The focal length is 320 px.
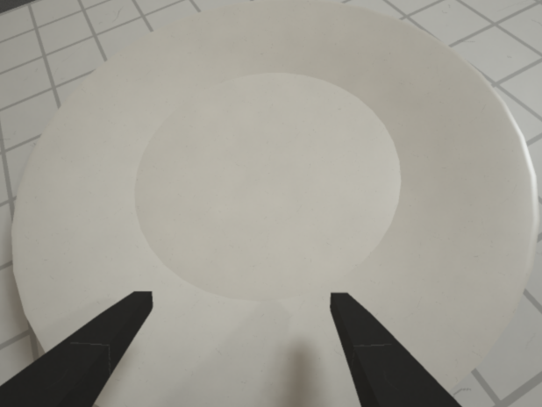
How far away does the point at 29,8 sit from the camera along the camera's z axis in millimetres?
299

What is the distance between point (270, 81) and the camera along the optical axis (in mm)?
222

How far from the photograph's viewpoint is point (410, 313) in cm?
13.7

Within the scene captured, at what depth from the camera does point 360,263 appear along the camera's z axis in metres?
0.158

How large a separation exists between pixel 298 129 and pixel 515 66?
0.151 meters

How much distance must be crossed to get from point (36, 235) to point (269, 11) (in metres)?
0.207

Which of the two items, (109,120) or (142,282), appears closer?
(142,282)

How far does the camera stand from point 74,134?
198 mm

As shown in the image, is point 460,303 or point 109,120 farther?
point 109,120

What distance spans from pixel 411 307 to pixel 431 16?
8.72 inches

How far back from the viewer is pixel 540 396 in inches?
5.16

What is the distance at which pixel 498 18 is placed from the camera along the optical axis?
23.5cm

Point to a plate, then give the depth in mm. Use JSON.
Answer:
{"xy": [277, 206], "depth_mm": 177}

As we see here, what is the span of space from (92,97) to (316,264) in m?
0.177

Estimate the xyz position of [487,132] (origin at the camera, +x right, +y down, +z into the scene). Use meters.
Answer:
(0.114, -0.037, 0.170)

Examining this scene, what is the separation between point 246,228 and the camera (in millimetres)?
173

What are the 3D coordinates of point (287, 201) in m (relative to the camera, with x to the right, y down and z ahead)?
(0.009, -0.001, 0.178)

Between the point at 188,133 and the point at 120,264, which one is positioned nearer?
the point at 120,264
